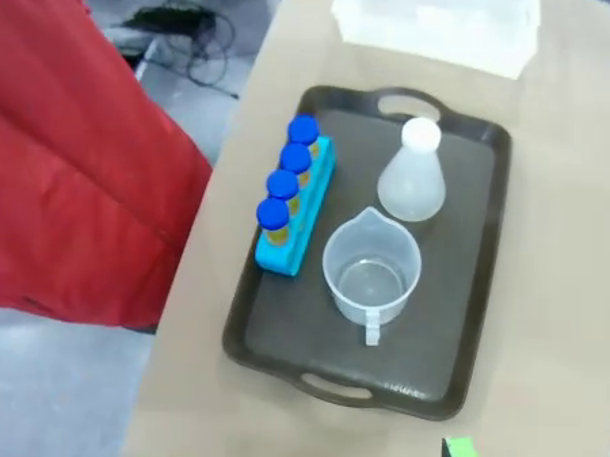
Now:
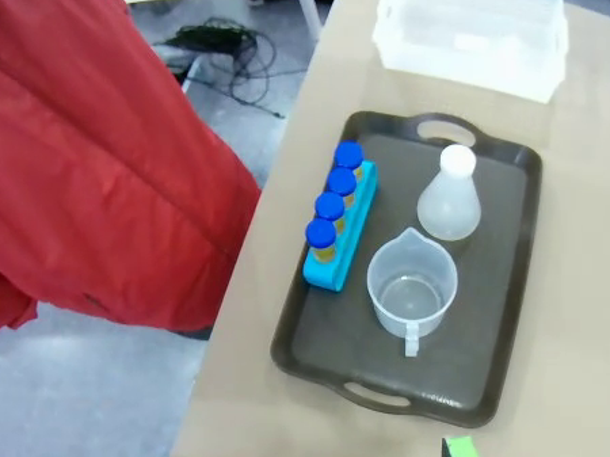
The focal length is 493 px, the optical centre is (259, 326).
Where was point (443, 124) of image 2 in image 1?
[406, 98]
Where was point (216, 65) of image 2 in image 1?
[173, 47]
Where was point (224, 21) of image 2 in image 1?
[183, 1]
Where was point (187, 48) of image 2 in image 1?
[145, 29]
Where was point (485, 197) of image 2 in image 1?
[451, 175]
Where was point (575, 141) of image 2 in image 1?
[546, 119]
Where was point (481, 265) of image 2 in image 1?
[447, 247]
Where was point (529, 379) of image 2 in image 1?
[498, 368]
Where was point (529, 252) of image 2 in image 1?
[498, 234]
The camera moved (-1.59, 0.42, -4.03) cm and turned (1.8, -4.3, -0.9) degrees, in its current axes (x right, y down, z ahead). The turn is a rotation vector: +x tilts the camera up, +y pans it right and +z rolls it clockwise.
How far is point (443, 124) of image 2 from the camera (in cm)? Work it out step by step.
Same point in image 1: (406, 98)
Lens distortion: too large to triangulate
Depth ≈ 63.6 cm
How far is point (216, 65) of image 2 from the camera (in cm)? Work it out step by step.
Same point in image 1: (173, 47)
Lens distortion: too large to triangulate
Depth ≈ 192.1 cm
